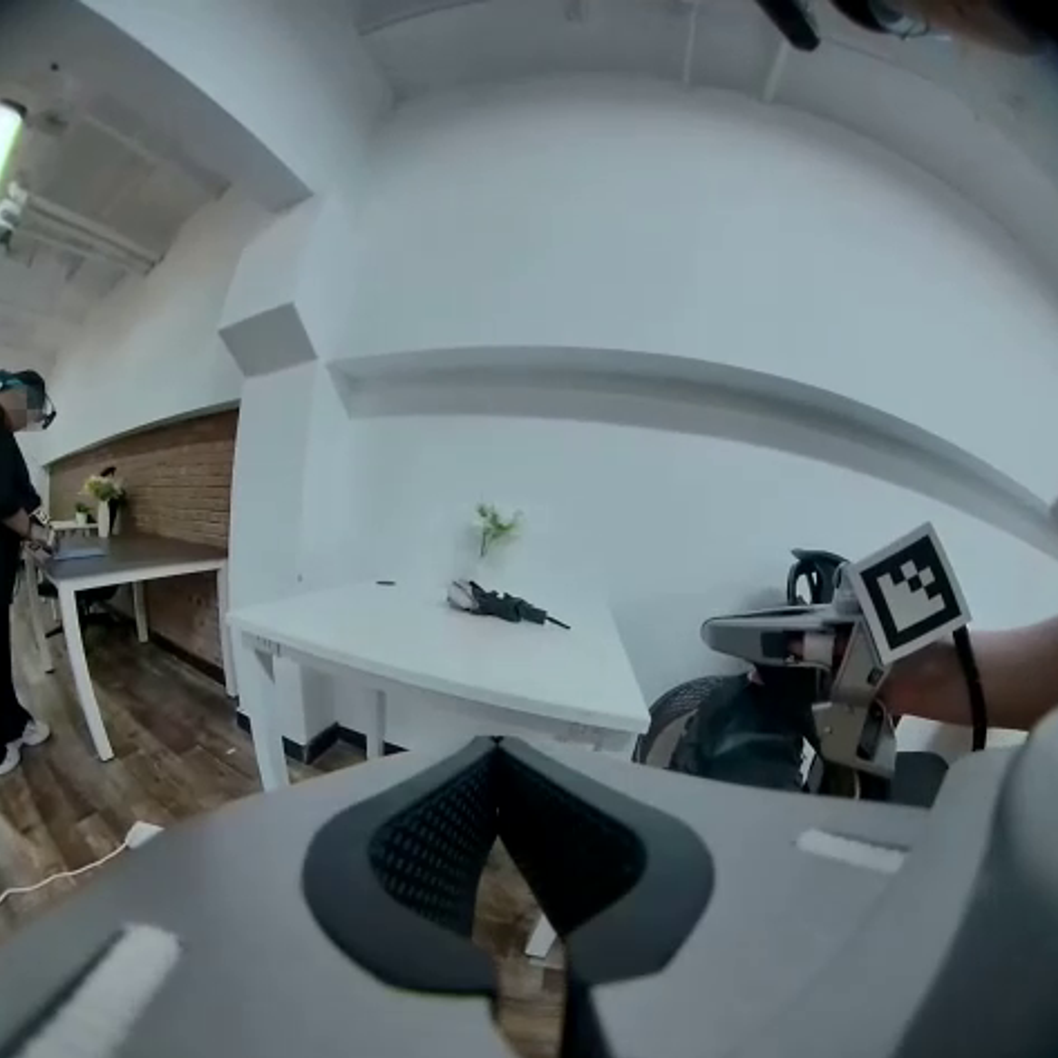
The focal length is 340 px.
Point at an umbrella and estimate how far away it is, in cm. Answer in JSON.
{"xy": [502, 605], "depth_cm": 81.8}
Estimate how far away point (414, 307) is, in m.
0.874
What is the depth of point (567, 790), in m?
0.072
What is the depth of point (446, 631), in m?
0.683
